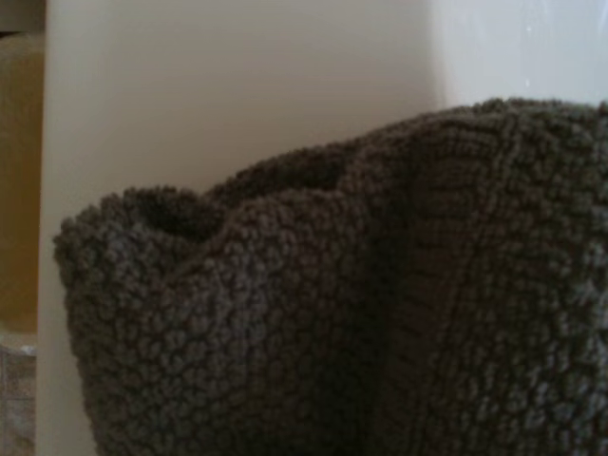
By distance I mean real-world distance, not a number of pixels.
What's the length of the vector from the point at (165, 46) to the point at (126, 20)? 11 mm.
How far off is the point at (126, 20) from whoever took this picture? 149 mm.
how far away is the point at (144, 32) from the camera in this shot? 150 mm.
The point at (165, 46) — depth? 152 mm.
